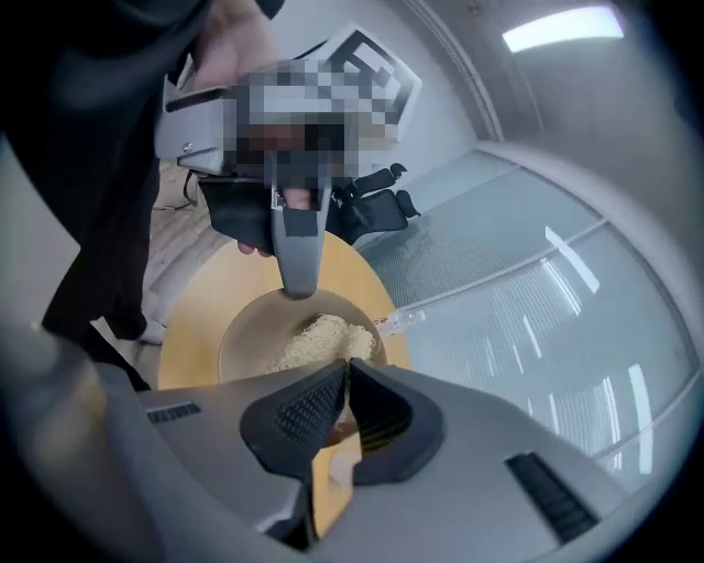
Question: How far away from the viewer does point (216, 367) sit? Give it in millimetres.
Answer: Approximately 206 millimetres.

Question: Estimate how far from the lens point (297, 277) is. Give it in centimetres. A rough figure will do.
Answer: It's roughly 11 centimetres from the lens.

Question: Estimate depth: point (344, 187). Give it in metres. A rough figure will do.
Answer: Somewhere near 1.69 metres.

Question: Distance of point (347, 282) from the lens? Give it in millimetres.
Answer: Estimated at 626 millimetres.

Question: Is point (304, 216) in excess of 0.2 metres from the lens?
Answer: no

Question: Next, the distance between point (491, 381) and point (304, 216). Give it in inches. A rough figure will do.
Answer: About 39 inches, straight-line.

